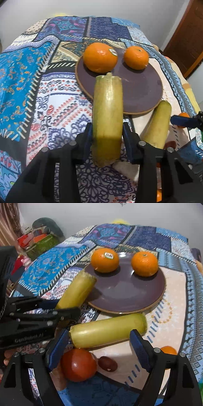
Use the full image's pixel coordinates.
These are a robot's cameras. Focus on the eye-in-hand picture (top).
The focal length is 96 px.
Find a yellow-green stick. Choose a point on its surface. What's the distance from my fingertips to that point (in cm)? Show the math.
Where the fingertips would meet: pixel (107, 125), depth: about 13.1 cm
Yellow-green stick: pixel (107, 109), depth: about 10.2 cm
Forward = object depth - fingertip depth = 10.2 - 13.1 = -2.9 cm
Right of the fingertips: about 0.0 cm
Down from the fingertips: about -2.5 cm
Total distance = sqrt(forward^2 + right^2 + down^2) = sqrt((-2.9)^2 + 0.0^2 + (-2.5)^2) = 3.8 cm
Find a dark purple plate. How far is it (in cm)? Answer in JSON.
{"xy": [139, 90], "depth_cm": 19.1}
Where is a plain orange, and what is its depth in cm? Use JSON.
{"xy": [136, 58], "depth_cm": 19.1}
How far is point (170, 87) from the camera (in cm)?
24.0
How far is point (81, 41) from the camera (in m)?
0.267
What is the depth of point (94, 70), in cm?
16.8
